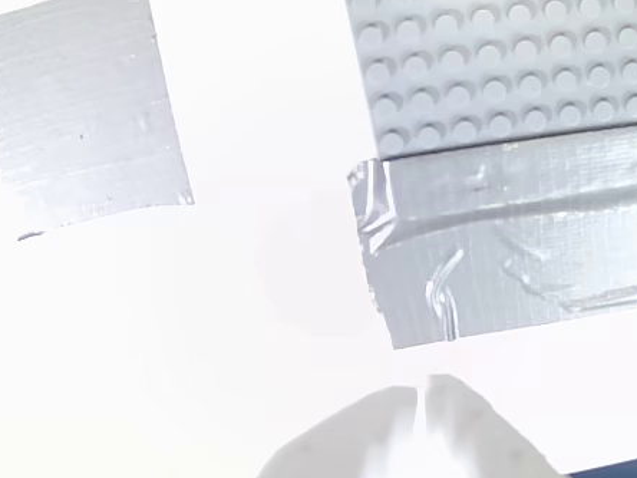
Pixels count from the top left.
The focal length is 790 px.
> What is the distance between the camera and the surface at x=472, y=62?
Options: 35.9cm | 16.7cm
16.7cm
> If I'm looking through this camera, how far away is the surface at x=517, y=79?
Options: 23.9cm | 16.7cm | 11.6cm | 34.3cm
16.7cm
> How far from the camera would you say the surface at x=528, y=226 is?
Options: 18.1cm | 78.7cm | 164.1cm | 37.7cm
18.1cm
